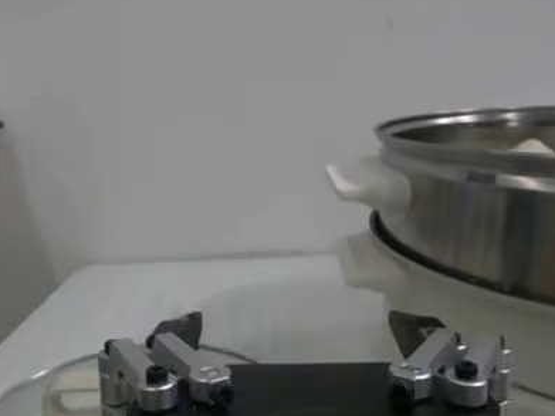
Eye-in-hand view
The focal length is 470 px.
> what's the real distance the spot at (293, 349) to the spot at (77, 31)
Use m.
0.492
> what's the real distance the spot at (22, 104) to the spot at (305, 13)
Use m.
0.408
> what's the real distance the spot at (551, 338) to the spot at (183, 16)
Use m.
0.555
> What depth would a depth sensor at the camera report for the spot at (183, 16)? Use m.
0.608
